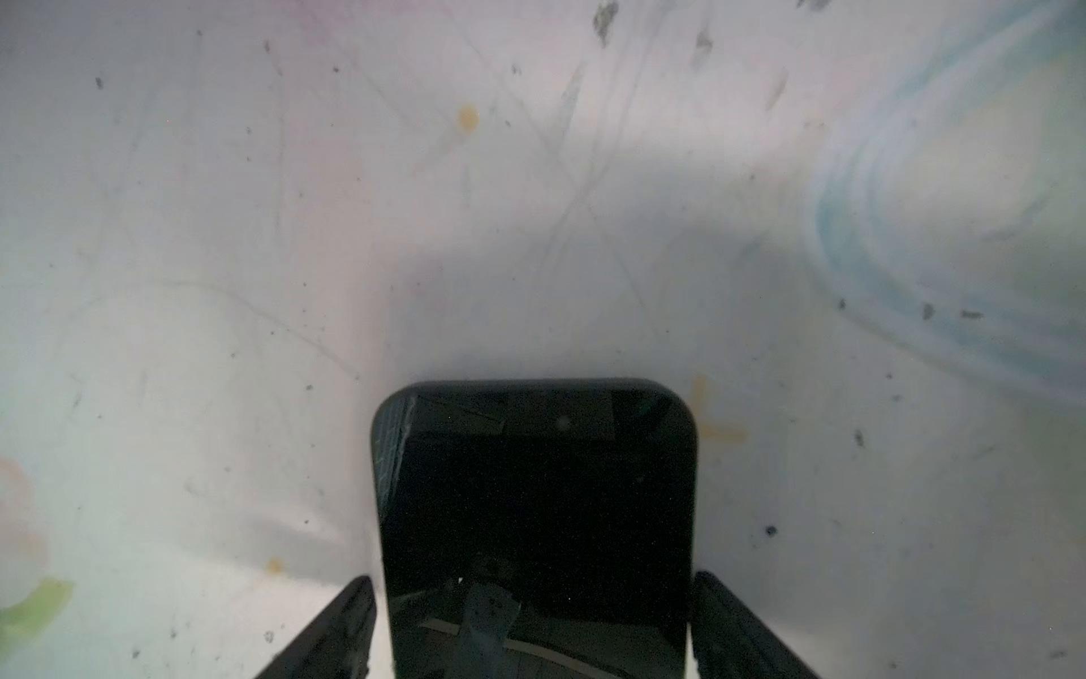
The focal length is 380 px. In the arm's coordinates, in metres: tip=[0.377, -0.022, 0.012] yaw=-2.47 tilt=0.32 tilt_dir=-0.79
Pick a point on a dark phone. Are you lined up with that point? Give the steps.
Dark phone: pixel (534, 500)
Spot straight below the gripper: (525, 593)
Gap right in the image ≈ 0.002 m
Gap up in the image ≈ 0.023 m
Image right, in the arm's axes = (cos(yaw), sin(yaw)) = (cos(-2.47), sin(-2.47)) = (-0.783, -0.622)
Image up, in the arm's axes = (-sin(yaw), cos(yaw)) = (0.622, -0.783)
Move = gap right * image right + gap up * image up = 0.002 * (-0.783, -0.622) + 0.023 * (0.622, -0.783) = (0.013, -0.019) m
New position = tip + move = (0.377, -0.022) + (0.013, -0.019) = (0.390, -0.041) m
Distance to move = sqrt(0.013^2 + (-0.019)^2) = 0.023 m
Lined up (within 0.02 m)? 0.023 >= 0.02, so no
